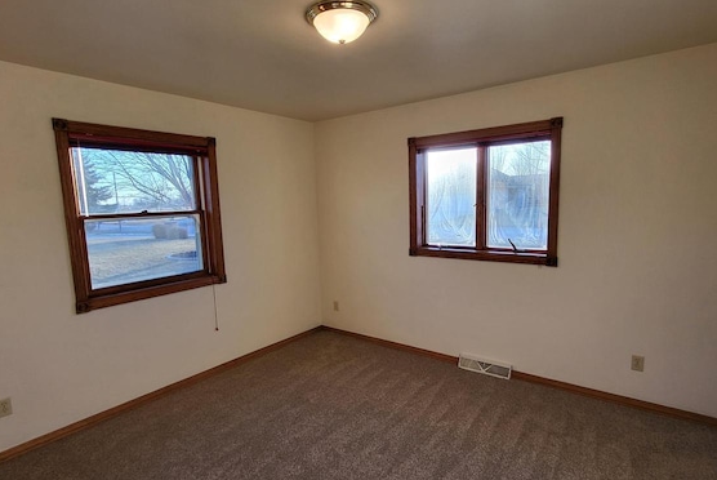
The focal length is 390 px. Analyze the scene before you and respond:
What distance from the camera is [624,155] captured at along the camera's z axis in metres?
2.76

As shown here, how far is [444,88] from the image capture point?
3.18m

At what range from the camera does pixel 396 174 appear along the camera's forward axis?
380 centimetres

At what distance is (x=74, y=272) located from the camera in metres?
2.50

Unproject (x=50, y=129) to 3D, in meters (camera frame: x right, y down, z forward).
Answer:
(-1.96, -0.70, 2.39)

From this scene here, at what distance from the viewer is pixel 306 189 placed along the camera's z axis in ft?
14.1

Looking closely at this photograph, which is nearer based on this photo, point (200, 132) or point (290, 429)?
point (290, 429)

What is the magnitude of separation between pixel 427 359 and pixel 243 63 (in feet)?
9.56

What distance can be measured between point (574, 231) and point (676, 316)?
82cm

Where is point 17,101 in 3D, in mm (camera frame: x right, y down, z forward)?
(-2062, -836, 2262)

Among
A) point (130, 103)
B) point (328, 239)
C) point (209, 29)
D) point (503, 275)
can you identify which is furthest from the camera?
point (328, 239)

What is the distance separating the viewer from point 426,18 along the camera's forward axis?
1940 mm

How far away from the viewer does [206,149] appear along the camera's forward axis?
3.28 m

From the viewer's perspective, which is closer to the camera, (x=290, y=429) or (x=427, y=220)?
(x=290, y=429)

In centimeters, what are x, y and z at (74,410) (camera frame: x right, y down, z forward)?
(-195, 117, 252)

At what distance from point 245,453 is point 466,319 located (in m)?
2.15

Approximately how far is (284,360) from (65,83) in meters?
2.77

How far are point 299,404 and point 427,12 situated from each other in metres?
2.62

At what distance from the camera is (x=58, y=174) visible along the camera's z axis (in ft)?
7.98

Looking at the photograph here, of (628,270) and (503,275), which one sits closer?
(628,270)

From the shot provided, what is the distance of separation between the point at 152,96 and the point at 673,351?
412 centimetres

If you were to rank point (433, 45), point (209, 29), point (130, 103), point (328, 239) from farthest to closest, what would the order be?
point (328, 239) > point (130, 103) > point (433, 45) > point (209, 29)

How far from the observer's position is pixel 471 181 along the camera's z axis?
3.46 meters
